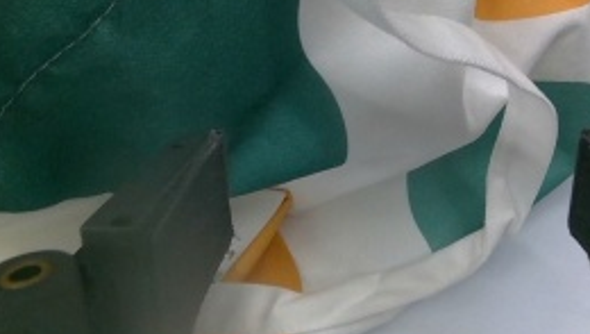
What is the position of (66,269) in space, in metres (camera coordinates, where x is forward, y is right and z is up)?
(0.068, -0.029, -0.013)

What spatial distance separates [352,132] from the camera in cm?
17.2

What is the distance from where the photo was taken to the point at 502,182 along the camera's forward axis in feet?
0.667

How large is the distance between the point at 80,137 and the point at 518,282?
214 millimetres

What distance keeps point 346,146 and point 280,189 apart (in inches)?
2.68

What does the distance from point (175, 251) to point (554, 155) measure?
0.687ft

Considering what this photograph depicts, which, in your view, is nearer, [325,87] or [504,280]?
[325,87]

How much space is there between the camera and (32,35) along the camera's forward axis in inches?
4.47

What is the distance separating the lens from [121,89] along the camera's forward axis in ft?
0.435

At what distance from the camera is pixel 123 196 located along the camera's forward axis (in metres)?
0.079

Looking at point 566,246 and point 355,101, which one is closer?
point 355,101

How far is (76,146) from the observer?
0.471 feet

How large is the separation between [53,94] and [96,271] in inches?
2.87

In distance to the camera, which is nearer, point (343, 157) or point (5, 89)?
point (5, 89)

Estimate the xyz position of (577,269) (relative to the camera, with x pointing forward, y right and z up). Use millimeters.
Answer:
(242, 146, -53)

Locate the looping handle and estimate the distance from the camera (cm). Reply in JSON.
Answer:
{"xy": [423, 26], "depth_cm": 12.2}

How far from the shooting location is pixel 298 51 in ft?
0.515

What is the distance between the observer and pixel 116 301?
0.238 feet
